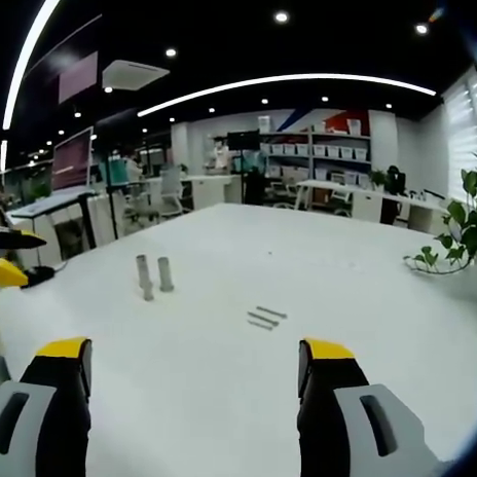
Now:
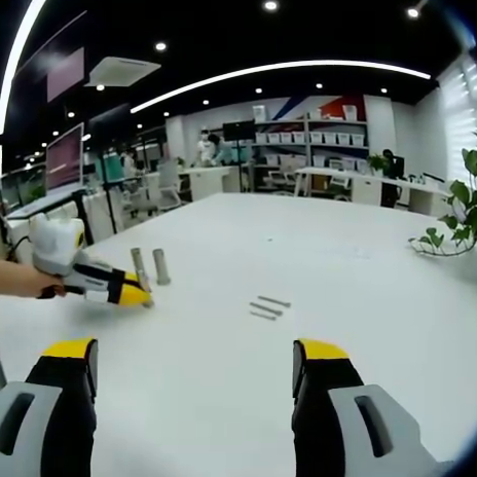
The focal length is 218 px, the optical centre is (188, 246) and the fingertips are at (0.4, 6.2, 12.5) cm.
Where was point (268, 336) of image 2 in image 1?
[265, 344]
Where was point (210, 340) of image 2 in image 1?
[209, 346]
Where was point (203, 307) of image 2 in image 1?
[203, 315]
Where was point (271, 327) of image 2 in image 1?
[268, 336]
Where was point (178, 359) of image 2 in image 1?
[179, 362]
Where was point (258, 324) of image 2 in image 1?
[255, 333]
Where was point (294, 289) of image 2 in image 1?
[291, 300]
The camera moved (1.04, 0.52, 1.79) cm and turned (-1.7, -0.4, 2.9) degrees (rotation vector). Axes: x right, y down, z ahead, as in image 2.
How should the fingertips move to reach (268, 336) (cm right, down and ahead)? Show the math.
Same point in image 1: (265, 344)
Lens distortion: too large to triangulate
Depth ~ 24.0 cm
Right of the camera ~ 9.9 cm
Down from the camera ~ 11.2 cm
From the fingertips = (right, down, depth) - fingertips = (9.9, 11.2, 24.0) - (0.4, 6.2, 12.5) = (9.5, 5.0, 11.5) cm
Between the fingers? no
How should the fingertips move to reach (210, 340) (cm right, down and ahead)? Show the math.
Same point in image 1: (209, 346)
Lens distortion: small
Corrected for the turn = (209, 346) rotated by (1.7, 0.4, -2.9) degrees = (215, 337)
Shift in x = 215 - 210 = 5 px, too small to triangulate
Depth ~ 25.1 cm
Right of the camera ~ 2.7 cm
Down from the camera ~ 11.7 cm
From the fingertips = (right, down, depth) - fingertips = (2.7, 11.7, 25.1) - (0.4, 6.2, 12.5) = (2.3, 5.5, 12.6) cm
Between the fingers? no
